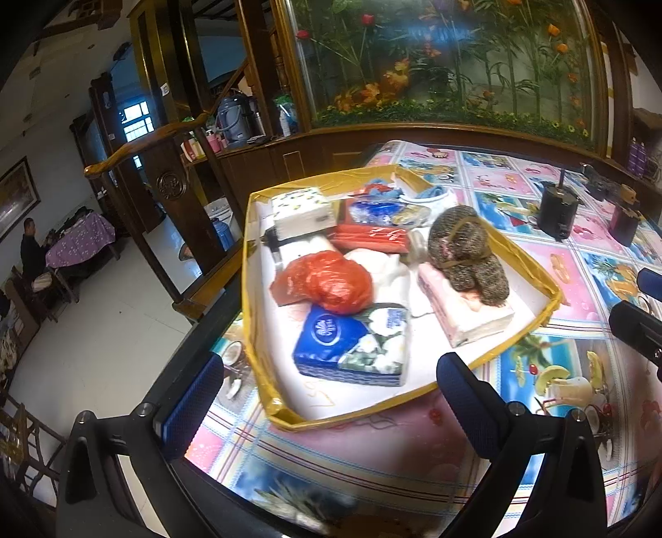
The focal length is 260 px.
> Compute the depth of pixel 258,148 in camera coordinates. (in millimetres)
1347 mm.
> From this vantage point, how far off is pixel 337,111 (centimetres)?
126 cm.
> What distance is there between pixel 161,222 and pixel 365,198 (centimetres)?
369 cm.
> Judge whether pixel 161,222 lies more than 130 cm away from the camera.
Yes.
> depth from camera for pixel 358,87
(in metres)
1.12 m.
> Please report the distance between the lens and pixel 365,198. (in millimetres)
295 mm.
